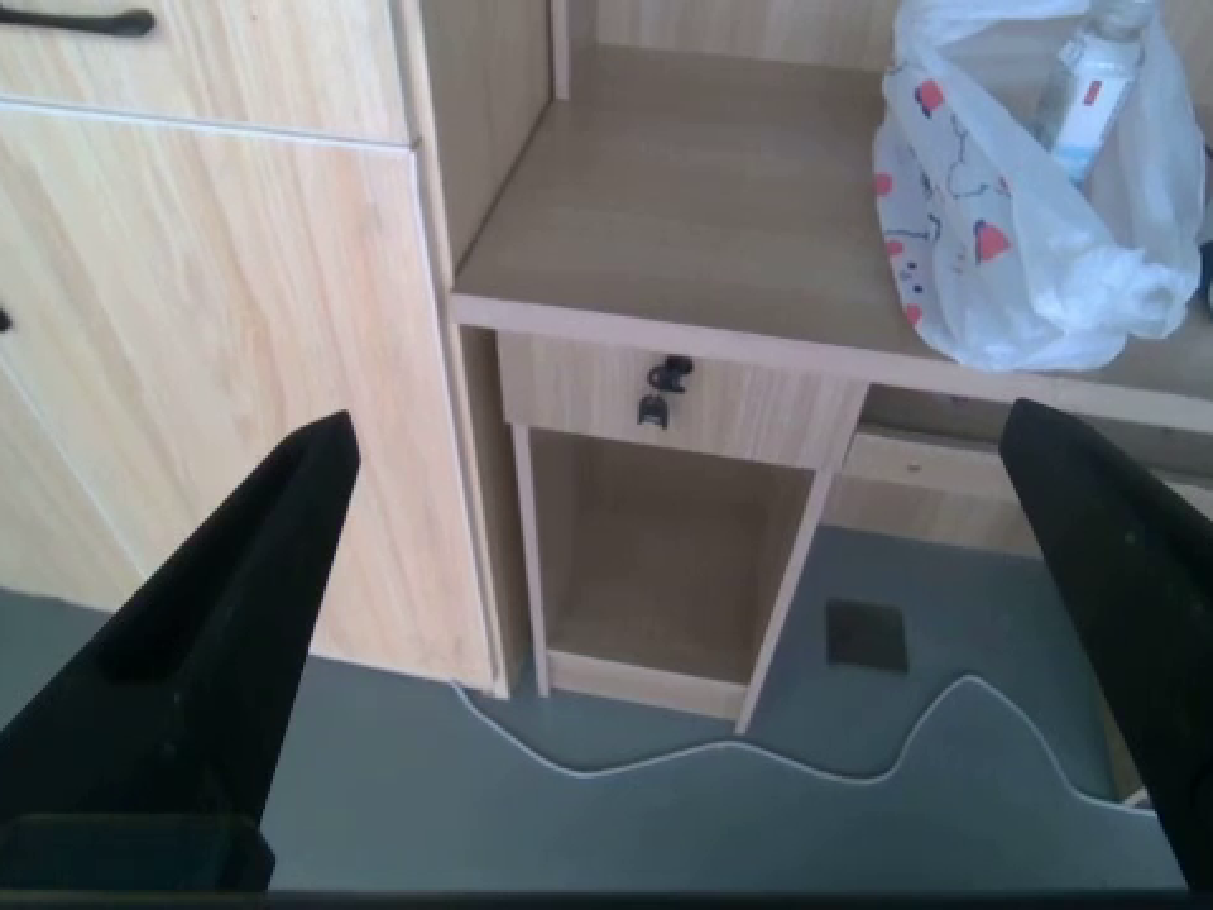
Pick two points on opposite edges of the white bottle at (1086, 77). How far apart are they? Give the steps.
Actual size: about 4.6 cm
Opposite edges: (1056, 64), (1123, 95)
Size in the image = sqrt((1123 - 1056)^2 + (95 - 64)^2) = 74 px
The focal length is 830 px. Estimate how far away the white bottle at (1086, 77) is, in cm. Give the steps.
Distance = focal length * actual size / size in the image = 830 * 4.6 / 74 = 51.6 cm
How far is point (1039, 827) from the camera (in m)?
0.952
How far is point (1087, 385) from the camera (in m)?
0.531
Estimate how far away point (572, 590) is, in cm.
100.4
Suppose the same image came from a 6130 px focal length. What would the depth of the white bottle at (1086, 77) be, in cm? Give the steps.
Distance = focal length * actual size / size in the image = 6130 * 4.6 / 74 = 381.1 cm
